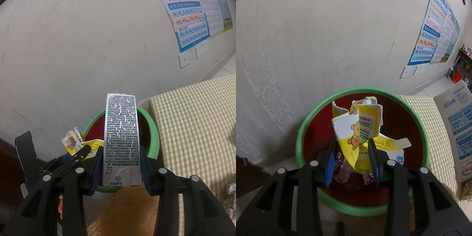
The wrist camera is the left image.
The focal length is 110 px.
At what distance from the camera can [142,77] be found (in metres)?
0.490

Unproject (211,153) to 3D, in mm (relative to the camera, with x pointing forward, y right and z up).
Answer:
(162, 192, -70)

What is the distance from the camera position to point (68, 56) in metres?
0.319

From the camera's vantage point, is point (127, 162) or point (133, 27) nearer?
point (127, 162)

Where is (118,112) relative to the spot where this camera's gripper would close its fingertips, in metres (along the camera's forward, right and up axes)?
(0.004, -0.004, 0.048)

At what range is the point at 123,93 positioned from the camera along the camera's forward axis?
50.4 cm

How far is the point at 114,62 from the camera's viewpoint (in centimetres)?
39.8

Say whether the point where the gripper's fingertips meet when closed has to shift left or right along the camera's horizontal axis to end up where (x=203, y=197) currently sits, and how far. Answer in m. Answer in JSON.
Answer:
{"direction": "right", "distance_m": 0.051}

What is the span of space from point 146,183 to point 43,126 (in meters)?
0.525

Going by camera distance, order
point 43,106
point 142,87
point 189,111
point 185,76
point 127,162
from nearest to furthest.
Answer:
point 127,162 < point 189,111 < point 43,106 < point 142,87 < point 185,76

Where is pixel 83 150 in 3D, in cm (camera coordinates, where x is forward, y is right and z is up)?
(20.8, -6.8, -6.4)

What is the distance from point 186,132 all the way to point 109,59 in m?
0.356

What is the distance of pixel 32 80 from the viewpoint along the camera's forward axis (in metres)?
0.306

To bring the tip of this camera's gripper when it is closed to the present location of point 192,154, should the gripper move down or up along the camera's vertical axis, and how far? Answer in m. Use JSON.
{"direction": "down", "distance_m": 0.031}

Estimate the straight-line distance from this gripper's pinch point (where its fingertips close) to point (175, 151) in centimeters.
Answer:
14.7

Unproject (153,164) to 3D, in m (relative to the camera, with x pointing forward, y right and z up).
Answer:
(0.084, 0.029, -0.039)

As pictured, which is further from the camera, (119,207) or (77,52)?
(77,52)

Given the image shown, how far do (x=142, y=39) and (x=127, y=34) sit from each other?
0.240 feet

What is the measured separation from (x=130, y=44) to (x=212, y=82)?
322 mm

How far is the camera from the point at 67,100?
42.3 cm

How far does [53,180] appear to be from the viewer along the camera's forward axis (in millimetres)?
62

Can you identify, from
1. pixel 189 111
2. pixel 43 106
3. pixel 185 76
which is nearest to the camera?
pixel 189 111

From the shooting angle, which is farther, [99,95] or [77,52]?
[99,95]

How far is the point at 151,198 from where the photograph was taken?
13.7cm

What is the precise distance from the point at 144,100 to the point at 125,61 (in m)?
0.184

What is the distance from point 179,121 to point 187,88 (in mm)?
111

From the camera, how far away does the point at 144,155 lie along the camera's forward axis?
102mm
